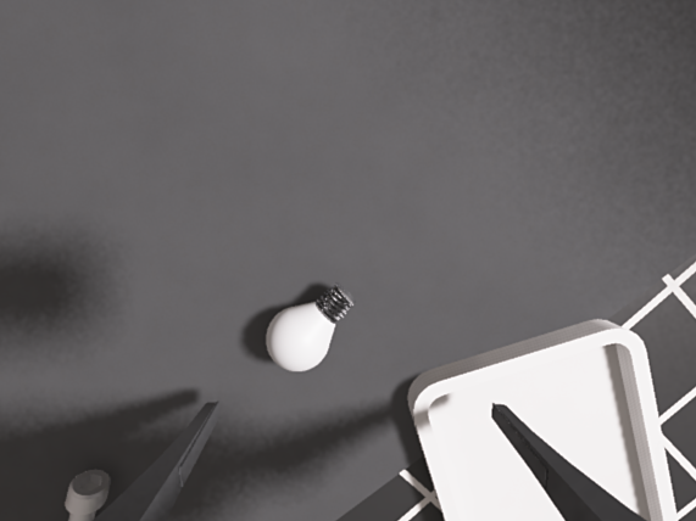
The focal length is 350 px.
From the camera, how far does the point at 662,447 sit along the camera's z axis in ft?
0.541

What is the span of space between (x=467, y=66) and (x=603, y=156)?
0.068 metres

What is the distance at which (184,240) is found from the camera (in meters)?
0.144

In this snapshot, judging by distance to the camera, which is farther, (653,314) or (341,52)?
(653,314)

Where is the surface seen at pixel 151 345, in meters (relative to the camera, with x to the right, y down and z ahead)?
(-0.086, 0.037, 0.151)

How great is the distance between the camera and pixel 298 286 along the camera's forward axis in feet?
0.495

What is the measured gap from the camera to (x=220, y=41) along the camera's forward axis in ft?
0.428

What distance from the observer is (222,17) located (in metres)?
0.129

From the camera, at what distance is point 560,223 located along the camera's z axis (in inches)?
6.04

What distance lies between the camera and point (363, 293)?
15.3 centimetres

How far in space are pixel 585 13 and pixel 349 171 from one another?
110 mm

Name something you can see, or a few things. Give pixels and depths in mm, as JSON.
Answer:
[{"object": "bulb", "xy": [306, 330], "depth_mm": 131}, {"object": "tray", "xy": [562, 408], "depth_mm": 167}]

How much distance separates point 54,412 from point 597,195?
0.255 meters

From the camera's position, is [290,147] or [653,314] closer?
[290,147]

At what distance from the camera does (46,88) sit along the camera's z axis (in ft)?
0.423

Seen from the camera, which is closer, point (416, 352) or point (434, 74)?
point (434, 74)

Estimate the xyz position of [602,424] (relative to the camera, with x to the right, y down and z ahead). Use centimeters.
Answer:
(11.6, 7.5, 17.0)

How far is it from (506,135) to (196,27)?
129 millimetres
